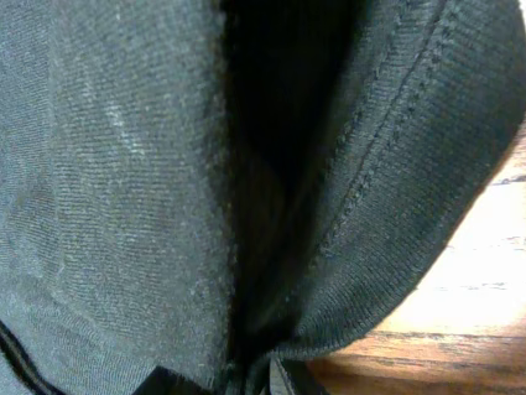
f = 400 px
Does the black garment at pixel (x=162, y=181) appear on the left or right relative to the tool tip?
left
